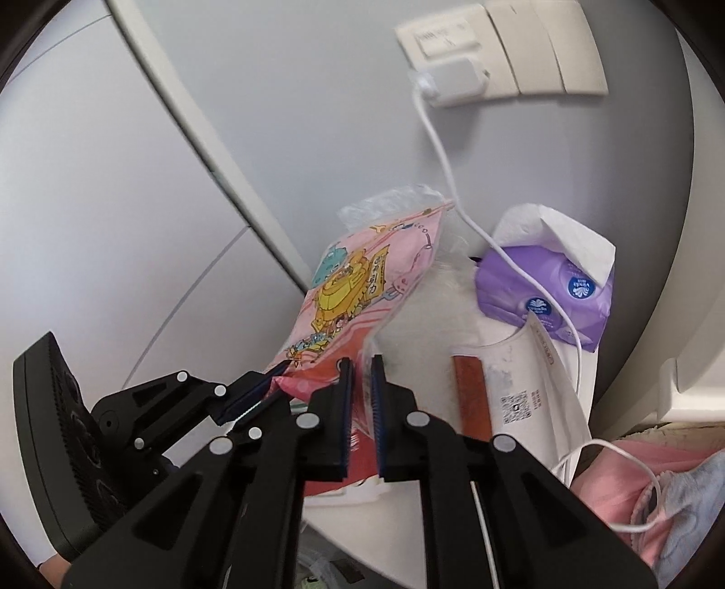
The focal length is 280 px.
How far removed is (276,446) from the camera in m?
0.063

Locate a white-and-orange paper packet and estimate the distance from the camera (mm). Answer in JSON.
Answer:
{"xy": [512, 390], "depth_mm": 213}

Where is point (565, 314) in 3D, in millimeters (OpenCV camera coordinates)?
(171, 16, 190)

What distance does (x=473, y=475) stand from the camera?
65 millimetres

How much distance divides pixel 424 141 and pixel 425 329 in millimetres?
205

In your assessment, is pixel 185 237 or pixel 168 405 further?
pixel 185 237

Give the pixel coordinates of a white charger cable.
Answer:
(450, 182)

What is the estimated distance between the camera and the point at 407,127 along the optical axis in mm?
261

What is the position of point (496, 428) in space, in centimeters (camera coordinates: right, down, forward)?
(11.3, 11.2, 19.7)

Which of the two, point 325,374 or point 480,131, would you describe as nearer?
point 325,374

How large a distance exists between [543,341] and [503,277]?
7.0cm

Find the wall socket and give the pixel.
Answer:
[499, 49]

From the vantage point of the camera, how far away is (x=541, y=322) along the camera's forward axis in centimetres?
21.0

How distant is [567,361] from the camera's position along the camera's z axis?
200 mm

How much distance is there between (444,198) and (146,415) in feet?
1.122

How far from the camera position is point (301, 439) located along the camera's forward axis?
0.068m

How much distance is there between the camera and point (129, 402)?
0.368ft

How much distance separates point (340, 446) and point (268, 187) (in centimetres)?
45.8

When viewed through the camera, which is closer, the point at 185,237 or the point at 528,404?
the point at 528,404

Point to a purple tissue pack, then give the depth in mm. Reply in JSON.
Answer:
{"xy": [557, 295], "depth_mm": 196}

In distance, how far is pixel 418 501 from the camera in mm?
183
